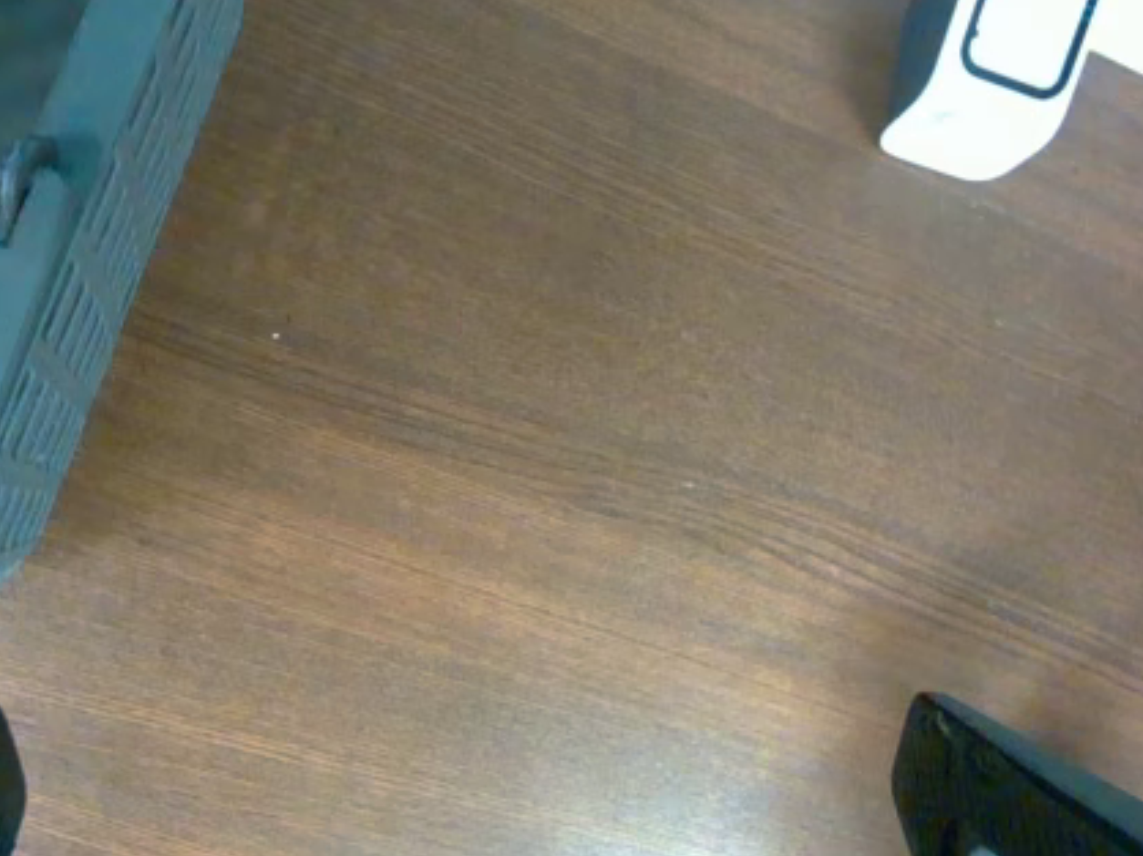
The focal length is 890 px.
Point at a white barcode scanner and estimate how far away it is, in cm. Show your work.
Location: (999, 15)
Edges: (902, 33), (1078, 75)
Size in pixels = sqrt((1078 - 902)**2 + (75 - 33)**2) = 181 px
Physical size ~ 10.4 cm
Depth = focal length * physical size / size in pixels = 890 * 10.4 / 181 = 51.1 cm
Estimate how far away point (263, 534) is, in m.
0.463
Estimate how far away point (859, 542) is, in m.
0.535
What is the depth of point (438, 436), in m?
0.489
